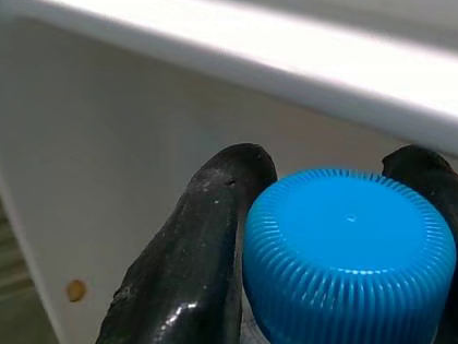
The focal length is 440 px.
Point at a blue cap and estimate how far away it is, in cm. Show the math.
Pixel: (349, 254)
Opposite edges: (244, 253), (446, 294)
Apparent size = √((446 − 244)² + (294 − 253)²) = 206 px
Actual size ≈ 2.9 cm
Depth = focal length × actual size / apparent size = 440 × 2.9 / 206 = 6.2 cm
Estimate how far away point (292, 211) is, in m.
0.070
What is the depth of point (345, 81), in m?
0.074
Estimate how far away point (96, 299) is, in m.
0.224
